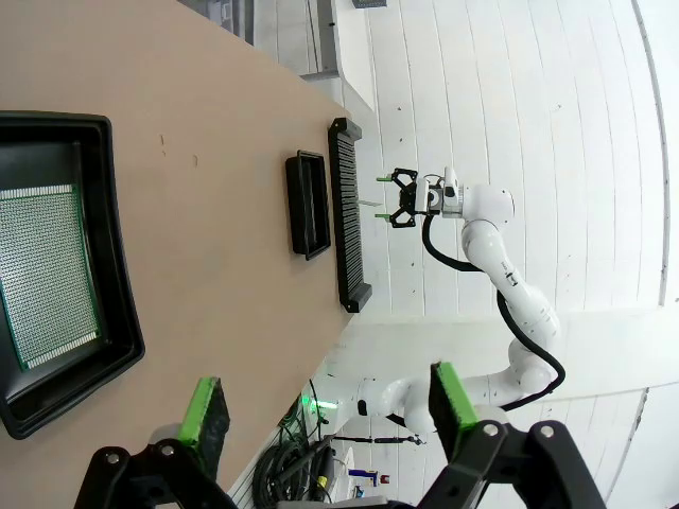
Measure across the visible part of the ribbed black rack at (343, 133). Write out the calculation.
Actual size ≈ 47.5 cm
Opposite edges: (343, 117), (356, 312)
Size in the image = sqrt((356 - 343)^2 + (312 - 117)^2) = 195 px
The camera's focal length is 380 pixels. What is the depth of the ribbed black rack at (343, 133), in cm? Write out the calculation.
Depth = focal length * actual size / size in the image = 380 * 47.5 / 195 = 92.6 cm
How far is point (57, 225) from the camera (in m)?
0.22
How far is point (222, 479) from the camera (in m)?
0.41
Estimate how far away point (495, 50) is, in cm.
174.9
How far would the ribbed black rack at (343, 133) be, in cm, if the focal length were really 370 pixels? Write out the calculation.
Depth = focal length * actual size / size in the image = 370 * 47.5 / 195 = 90.1 cm
